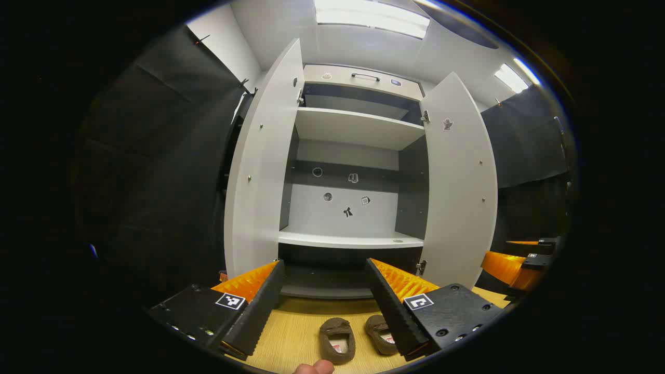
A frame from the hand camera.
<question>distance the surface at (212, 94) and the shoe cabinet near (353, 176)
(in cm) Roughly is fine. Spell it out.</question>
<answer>ninety-eight centimetres</answer>
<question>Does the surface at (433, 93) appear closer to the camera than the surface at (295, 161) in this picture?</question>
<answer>yes</answer>
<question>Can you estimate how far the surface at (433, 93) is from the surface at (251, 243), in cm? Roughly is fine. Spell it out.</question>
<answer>sixty-eight centimetres</answer>
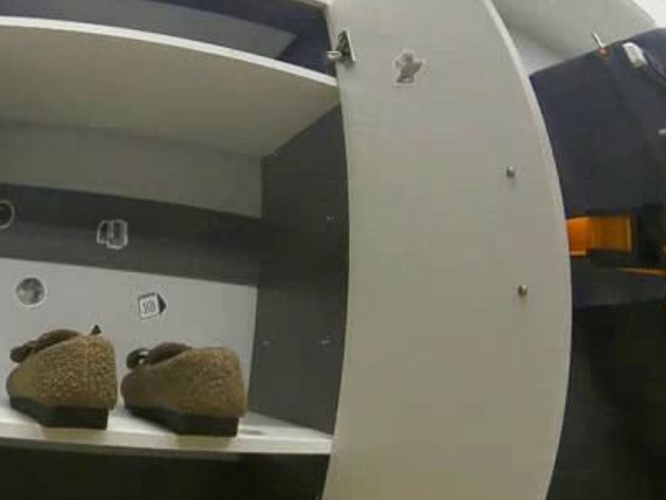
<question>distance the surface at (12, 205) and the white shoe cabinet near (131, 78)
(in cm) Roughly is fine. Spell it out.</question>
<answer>twenty-five centimetres</answer>
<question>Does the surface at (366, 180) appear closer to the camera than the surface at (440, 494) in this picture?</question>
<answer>no</answer>
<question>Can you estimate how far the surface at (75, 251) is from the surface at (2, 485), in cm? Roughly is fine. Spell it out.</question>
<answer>thirty-six centimetres</answer>
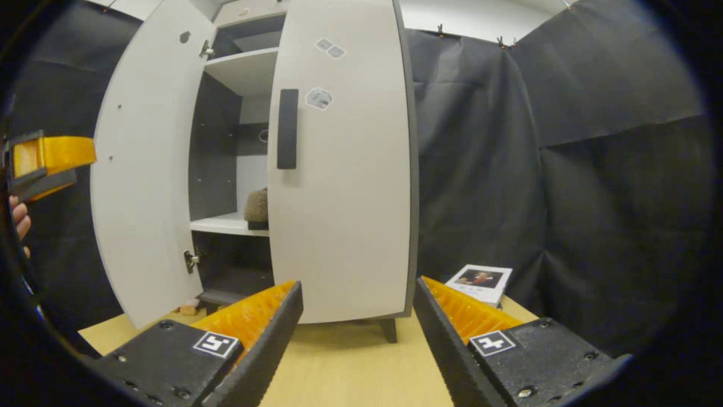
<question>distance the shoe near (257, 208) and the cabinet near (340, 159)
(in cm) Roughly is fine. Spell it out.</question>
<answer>eighteen centimetres</answer>
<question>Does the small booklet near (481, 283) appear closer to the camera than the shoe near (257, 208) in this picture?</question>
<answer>no</answer>
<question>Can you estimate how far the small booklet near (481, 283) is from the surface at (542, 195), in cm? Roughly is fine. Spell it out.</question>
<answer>sixty-four centimetres</answer>
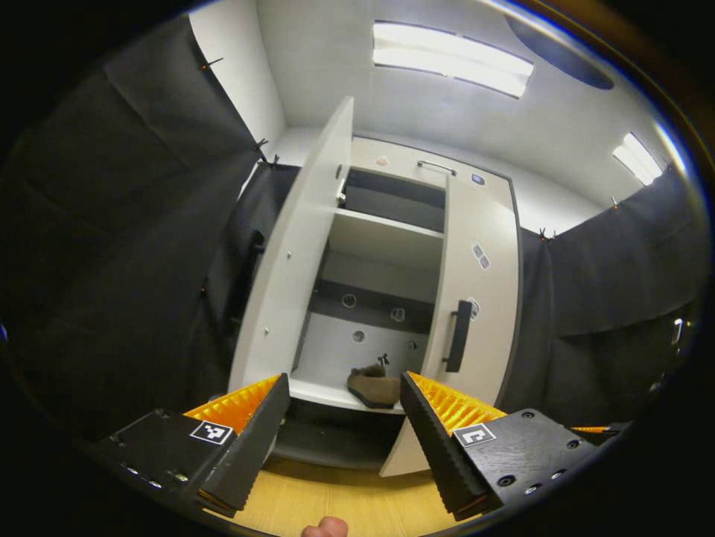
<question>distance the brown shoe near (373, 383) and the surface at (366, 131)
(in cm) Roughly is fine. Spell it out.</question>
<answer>two hundred forty-seven centimetres</answer>
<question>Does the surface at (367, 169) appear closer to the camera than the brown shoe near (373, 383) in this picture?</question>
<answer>no</answer>
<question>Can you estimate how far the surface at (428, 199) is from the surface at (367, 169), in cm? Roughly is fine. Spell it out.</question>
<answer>twenty centimetres</answer>
